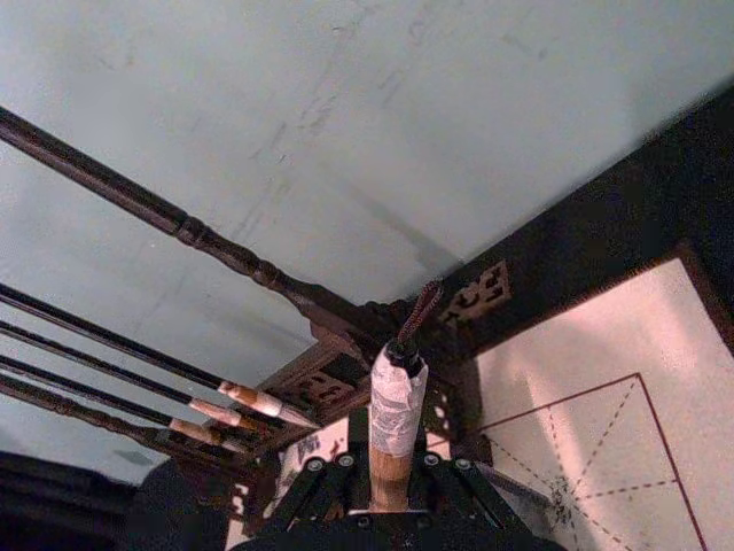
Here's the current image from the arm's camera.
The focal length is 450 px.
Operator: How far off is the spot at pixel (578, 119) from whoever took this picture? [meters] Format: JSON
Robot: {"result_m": 0.29}
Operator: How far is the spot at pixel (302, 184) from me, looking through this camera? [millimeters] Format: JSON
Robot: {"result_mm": 339}
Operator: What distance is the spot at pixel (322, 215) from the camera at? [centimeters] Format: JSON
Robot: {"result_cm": 36}
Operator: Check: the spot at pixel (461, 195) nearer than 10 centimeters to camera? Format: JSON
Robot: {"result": false}
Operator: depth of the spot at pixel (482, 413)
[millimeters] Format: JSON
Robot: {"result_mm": 286}
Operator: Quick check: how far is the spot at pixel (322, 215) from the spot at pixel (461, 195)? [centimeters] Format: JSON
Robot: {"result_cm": 11}
